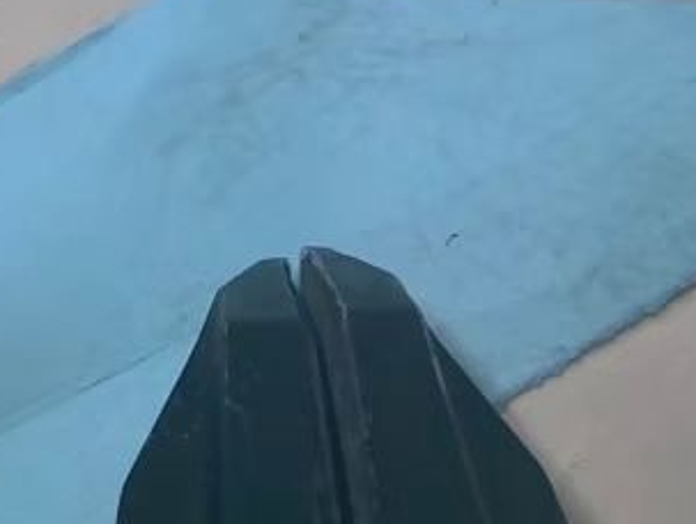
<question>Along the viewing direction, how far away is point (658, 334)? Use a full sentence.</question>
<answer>Seen from the camera, point (658, 334) lies at a depth of 9.6 centimeters.</answer>
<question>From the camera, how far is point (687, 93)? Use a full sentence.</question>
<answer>The distance from the camera to point (687, 93) is 10.5 centimeters.</answer>
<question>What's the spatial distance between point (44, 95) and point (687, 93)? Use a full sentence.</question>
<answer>The distance from point (44, 95) to point (687, 93) is 8.8 centimeters.</answer>
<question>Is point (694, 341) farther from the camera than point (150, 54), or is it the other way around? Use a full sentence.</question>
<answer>Of point (694, 341) and point (150, 54), the one sitting further away is point (150, 54).</answer>
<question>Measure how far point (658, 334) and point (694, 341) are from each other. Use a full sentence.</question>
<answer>The vector from point (658, 334) to point (694, 341) has a length of 0.3 centimeters.</answer>
